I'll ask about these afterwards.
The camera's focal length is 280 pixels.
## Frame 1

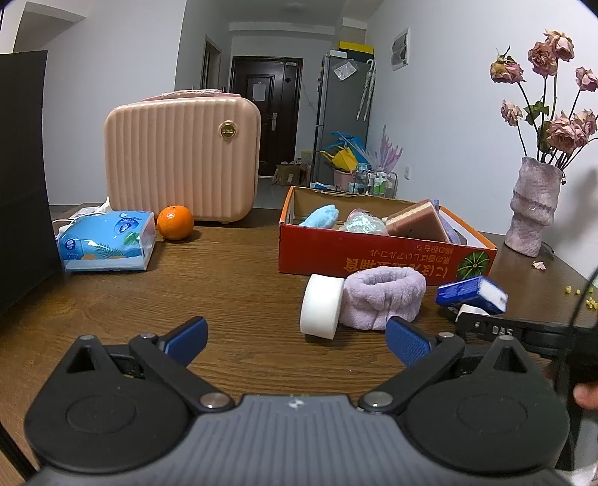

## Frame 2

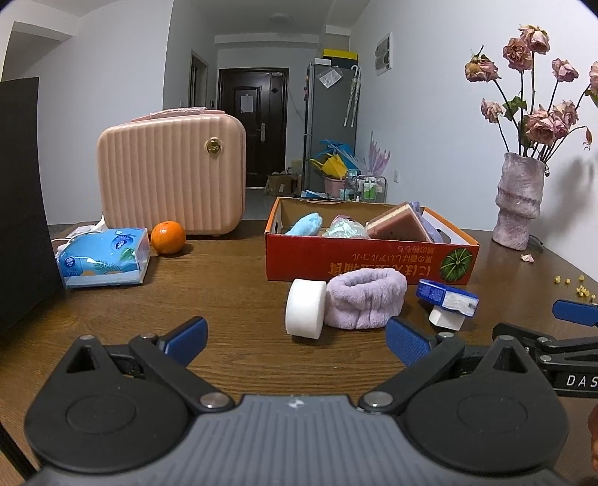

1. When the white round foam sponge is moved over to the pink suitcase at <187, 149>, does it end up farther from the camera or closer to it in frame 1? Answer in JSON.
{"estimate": "farther"}
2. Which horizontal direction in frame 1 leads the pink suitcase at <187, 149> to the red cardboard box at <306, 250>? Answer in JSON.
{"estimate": "right"}
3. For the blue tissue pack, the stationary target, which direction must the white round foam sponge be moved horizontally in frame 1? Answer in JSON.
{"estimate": "left"}
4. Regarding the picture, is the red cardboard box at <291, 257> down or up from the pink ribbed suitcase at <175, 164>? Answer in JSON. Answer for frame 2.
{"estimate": "down"}
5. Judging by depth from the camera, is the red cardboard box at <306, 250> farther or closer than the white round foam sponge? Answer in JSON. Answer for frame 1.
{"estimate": "farther"}
